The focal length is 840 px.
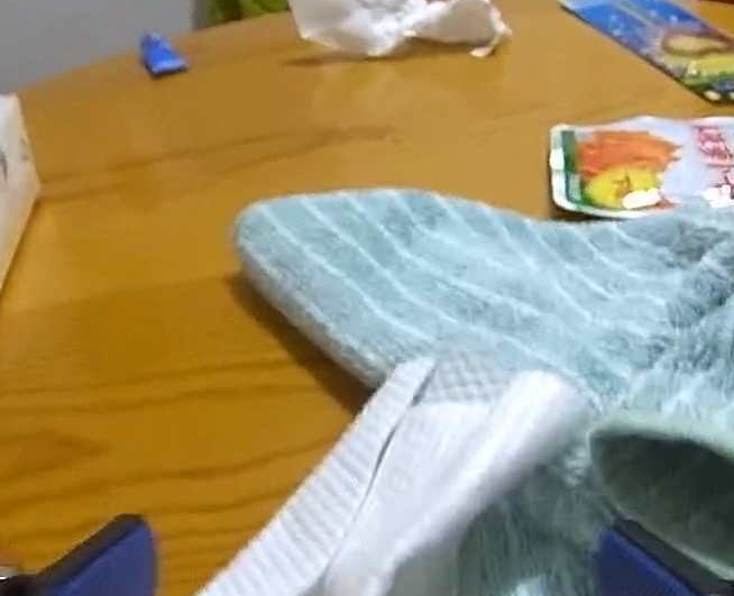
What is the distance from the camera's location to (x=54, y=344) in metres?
0.34

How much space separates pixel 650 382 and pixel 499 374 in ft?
0.14

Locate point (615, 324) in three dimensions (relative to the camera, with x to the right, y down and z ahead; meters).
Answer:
(0.074, 0.007, 0.241)

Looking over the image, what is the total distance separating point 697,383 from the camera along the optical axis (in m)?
0.18

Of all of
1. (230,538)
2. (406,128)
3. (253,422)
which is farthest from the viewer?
(406,128)

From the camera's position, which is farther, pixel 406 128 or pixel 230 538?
pixel 406 128

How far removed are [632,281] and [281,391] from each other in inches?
4.98

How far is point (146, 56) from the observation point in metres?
0.67

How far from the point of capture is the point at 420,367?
240 mm

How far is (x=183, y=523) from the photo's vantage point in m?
0.24

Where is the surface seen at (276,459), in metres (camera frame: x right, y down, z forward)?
(-0.029, 0.051, 0.262)

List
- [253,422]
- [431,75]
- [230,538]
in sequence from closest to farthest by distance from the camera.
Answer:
[230,538] → [253,422] → [431,75]

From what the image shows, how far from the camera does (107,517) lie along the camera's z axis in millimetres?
251

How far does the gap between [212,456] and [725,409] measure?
16.4 centimetres

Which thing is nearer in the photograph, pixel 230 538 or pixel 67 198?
pixel 230 538

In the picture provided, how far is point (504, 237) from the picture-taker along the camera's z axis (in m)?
0.31

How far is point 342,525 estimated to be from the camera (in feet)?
0.68

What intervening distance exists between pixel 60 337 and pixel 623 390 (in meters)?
0.25

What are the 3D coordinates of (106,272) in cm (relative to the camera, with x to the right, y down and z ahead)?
(-12.4, -1.3, 38.5)

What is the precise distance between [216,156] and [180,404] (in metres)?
0.22

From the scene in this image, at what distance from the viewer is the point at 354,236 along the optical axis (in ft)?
1.05

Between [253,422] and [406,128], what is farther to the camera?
[406,128]

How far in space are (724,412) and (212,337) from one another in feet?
0.69
